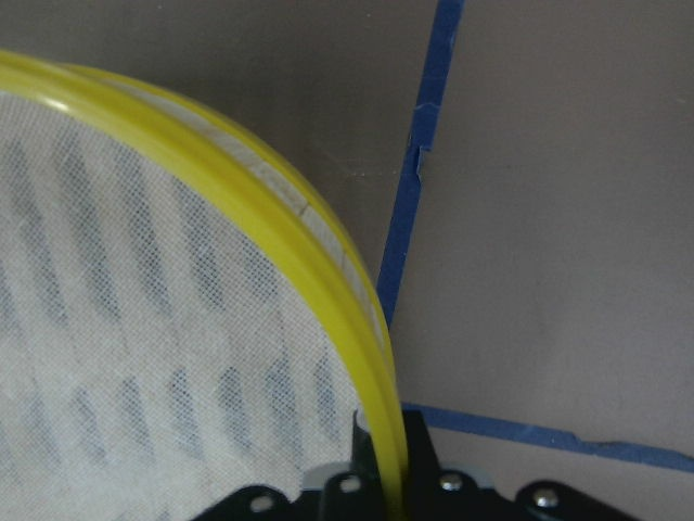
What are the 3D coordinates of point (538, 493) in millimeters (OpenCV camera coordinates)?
(40, 49, 106)

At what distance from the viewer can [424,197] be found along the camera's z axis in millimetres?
215

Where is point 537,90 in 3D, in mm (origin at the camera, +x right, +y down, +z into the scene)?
(76, -69, 205)

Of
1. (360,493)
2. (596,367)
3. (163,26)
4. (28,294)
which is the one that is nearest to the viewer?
(360,493)

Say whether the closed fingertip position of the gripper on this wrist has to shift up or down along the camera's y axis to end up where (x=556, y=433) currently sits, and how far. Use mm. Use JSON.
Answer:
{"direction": "down", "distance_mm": 25}

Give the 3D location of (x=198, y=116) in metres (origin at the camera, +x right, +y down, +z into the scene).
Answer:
(-0.035, -0.034, 0.118)

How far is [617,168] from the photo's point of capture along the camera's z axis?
0.695ft

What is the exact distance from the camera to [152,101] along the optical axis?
10.9 centimetres

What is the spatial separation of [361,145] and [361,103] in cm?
1.7

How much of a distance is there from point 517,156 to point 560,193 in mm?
25

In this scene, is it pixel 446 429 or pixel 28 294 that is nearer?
pixel 28 294

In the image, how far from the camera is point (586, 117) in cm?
20.7

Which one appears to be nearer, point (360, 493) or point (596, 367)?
point (360, 493)

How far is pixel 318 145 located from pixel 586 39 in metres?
0.115

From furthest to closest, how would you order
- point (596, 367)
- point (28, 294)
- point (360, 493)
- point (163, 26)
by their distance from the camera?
point (596, 367) → point (163, 26) → point (28, 294) → point (360, 493)

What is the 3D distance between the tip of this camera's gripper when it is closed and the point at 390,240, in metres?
0.089

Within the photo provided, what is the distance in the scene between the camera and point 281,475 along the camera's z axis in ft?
0.507

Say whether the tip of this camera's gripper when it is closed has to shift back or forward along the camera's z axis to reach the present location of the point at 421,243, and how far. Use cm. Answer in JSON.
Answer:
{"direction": "forward", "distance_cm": 6.0}

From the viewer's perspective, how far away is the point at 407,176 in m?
0.213

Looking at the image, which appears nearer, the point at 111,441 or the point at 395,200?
the point at 111,441

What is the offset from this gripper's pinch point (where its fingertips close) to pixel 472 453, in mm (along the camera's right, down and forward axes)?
(48, 35, 83)

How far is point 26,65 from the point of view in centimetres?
9.9

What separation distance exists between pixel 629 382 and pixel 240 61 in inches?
8.82

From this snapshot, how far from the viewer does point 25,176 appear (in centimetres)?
13.2

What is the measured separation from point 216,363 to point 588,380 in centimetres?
17.6

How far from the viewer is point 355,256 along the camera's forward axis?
5.66 inches

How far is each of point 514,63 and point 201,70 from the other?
12.6 centimetres
